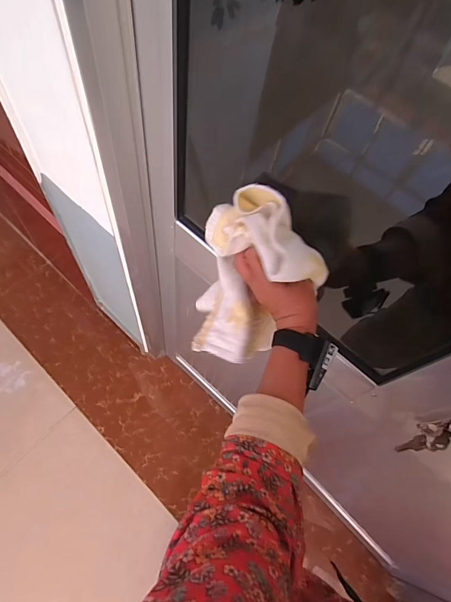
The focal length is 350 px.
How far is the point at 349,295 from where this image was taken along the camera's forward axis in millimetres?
513

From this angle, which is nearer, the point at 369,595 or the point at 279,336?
the point at 279,336

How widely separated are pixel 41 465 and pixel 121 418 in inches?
11.10

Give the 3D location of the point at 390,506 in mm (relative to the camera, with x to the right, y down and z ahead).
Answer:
(527, 655, 1103)

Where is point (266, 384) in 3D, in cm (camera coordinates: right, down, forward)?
(4.8, 9.7, 40.4)

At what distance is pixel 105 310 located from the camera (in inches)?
50.09

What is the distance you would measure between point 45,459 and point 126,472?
0.877 ft

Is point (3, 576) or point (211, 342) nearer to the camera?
point (211, 342)

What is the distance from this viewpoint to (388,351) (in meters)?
0.92

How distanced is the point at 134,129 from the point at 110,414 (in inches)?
39.29

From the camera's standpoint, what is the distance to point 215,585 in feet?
0.72

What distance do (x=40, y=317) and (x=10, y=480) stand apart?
55.1cm

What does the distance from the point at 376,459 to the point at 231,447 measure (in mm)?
1010

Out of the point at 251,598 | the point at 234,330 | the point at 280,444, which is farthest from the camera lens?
the point at 234,330

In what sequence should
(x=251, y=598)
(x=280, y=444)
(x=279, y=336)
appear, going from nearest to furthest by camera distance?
1. (x=251, y=598)
2. (x=280, y=444)
3. (x=279, y=336)

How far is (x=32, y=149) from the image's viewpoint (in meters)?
0.68

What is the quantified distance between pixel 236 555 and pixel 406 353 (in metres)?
0.78

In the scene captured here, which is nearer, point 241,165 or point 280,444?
point 280,444

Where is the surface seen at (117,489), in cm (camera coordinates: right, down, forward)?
(-34.6, 60.5, 111.1)

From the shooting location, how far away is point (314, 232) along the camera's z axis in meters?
0.42

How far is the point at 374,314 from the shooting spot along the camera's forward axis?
94.1cm

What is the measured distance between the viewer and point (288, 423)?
361 mm

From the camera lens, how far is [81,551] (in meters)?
1.04
